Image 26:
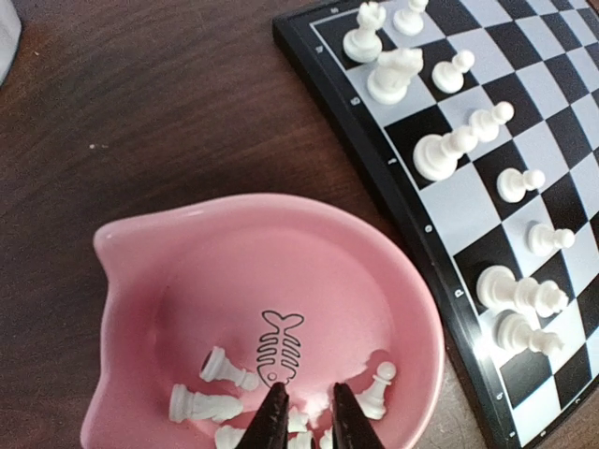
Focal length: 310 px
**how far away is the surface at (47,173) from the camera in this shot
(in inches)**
5.4in

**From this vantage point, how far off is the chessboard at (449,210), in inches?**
5.0in

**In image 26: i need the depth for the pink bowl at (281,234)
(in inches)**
5.0in

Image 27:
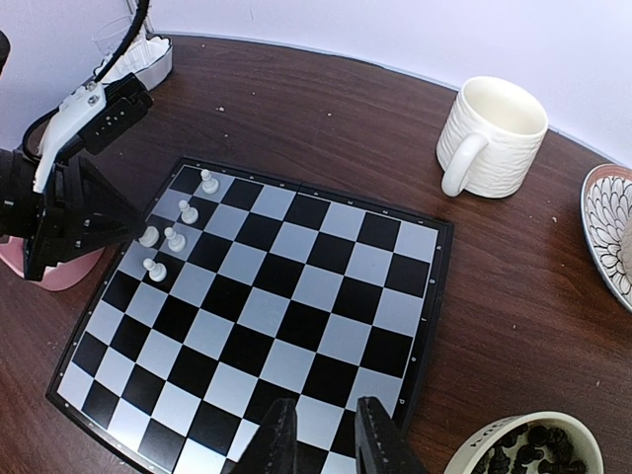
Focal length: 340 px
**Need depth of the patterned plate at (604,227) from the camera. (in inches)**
11.0in

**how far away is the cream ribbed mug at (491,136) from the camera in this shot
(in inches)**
9.9in

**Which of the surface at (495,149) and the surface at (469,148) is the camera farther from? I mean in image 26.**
The surface at (495,149)

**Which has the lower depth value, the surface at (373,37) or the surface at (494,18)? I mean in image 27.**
The surface at (494,18)

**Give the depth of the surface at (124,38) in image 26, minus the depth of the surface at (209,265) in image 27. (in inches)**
-4.8in

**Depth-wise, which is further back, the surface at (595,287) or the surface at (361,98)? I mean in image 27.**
The surface at (361,98)

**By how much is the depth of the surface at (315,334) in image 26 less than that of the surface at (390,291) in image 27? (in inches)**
4.8in

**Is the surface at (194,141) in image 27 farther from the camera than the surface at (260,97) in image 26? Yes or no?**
Yes

